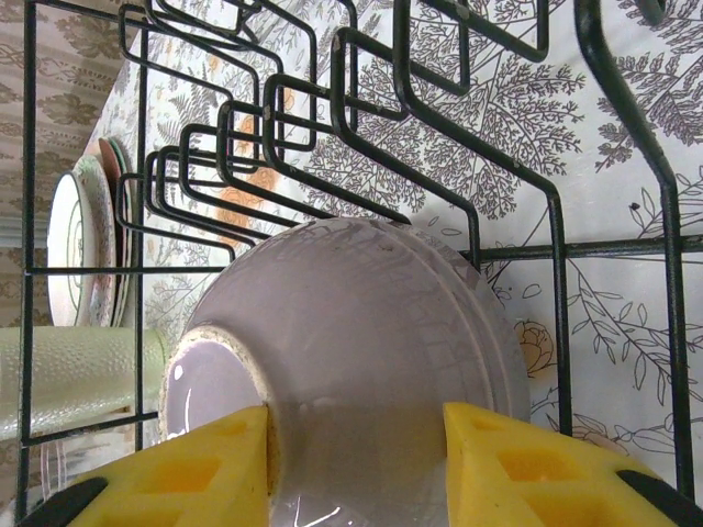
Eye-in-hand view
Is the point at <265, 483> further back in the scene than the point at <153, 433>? No.
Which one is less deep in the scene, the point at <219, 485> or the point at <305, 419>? point at <219, 485>
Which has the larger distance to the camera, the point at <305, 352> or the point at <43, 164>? point at <43, 164>
